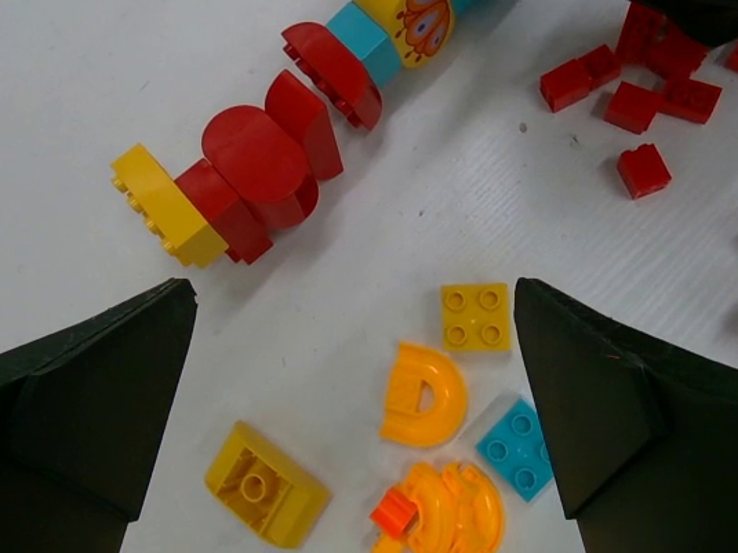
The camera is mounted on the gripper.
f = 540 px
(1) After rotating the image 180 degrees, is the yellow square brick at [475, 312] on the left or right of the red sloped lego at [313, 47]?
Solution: left
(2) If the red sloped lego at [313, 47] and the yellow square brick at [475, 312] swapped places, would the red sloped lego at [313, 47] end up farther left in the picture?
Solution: no
